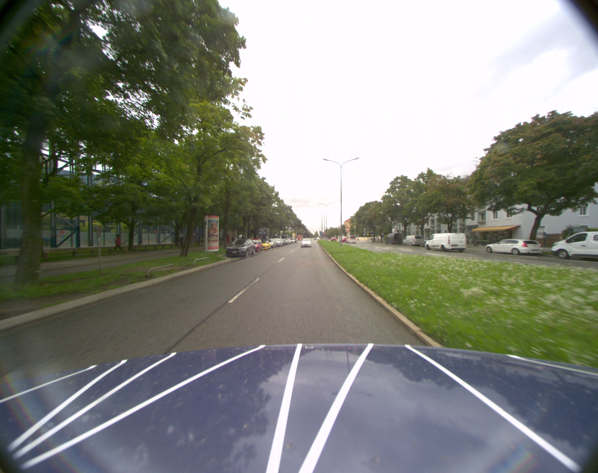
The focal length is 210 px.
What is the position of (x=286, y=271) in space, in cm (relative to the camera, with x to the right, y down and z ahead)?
(-69, 166, 1080)

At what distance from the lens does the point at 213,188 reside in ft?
49.0

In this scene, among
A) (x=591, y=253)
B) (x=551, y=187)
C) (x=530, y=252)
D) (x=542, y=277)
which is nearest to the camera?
(x=542, y=277)

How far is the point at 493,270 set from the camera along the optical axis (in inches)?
303

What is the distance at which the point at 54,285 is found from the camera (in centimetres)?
664

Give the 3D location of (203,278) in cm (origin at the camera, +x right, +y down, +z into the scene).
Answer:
(-425, 174, 923)

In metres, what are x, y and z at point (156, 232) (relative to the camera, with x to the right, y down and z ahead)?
(-28.85, -1.30, 42.22)

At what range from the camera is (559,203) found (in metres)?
21.1

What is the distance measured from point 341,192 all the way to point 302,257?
1020cm

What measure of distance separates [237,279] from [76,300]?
4.70 metres

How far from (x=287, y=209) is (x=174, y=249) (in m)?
43.2

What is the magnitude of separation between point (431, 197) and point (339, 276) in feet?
89.1

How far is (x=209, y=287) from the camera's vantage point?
7532 millimetres

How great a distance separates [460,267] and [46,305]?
1317 cm

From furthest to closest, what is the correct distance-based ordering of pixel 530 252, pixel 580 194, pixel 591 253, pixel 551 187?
pixel 580 194 → pixel 530 252 → pixel 551 187 → pixel 591 253

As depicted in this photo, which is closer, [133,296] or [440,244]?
[133,296]

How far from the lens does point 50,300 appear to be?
5.54m

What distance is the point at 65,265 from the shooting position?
40.3ft

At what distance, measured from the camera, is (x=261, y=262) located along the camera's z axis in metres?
14.9

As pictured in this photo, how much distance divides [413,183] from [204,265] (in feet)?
130

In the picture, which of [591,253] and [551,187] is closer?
[591,253]

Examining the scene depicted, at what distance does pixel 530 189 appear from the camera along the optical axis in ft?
55.4

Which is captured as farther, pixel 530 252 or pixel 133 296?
pixel 530 252
